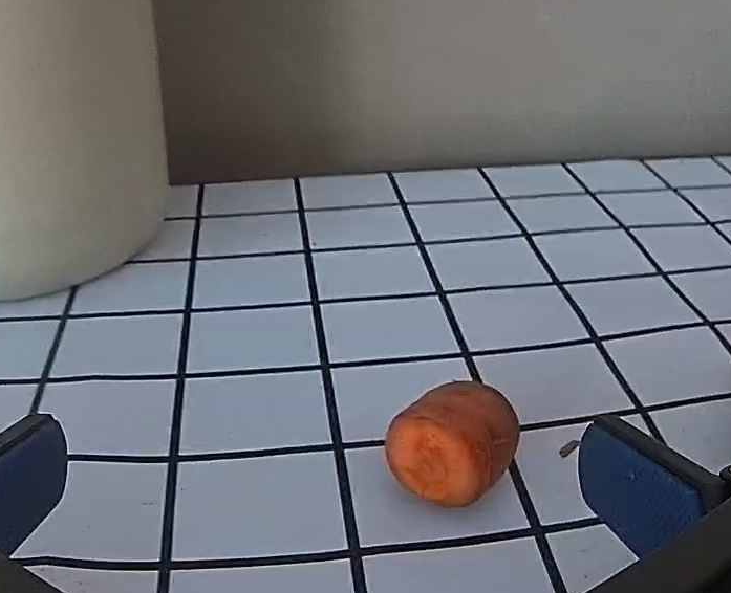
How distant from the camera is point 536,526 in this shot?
19.6 centimetres

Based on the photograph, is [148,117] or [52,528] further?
[148,117]

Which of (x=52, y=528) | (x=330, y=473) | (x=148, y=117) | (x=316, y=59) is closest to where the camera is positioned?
(x=52, y=528)

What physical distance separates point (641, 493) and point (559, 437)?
11.1 centimetres

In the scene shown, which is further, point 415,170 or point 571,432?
point 415,170

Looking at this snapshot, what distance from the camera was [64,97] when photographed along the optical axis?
26.2 centimetres

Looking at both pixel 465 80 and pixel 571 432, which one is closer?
pixel 571 432

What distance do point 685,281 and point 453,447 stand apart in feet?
0.536

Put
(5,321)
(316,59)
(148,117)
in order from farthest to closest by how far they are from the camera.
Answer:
(316,59), (148,117), (5,321)

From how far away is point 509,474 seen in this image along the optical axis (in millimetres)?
214

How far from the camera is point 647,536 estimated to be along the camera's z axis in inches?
4.43

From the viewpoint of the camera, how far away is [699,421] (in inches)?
9.01

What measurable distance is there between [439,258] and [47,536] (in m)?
0.191

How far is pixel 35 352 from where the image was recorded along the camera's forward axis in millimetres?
260

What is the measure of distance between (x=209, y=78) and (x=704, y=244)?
26.0 centimetres

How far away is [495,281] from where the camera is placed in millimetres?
304

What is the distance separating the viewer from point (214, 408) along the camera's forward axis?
0.781ft

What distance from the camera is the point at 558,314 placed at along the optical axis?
283mm

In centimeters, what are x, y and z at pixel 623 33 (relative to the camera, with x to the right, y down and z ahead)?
(14.8, -14.7, 41.1)

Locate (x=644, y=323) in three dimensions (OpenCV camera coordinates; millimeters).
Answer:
(103, 11, 277)

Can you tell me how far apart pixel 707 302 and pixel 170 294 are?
8.23 inches

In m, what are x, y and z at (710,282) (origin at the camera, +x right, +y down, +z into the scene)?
(0.142, -0.004, 0.302)

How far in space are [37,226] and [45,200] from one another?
0.035 ft
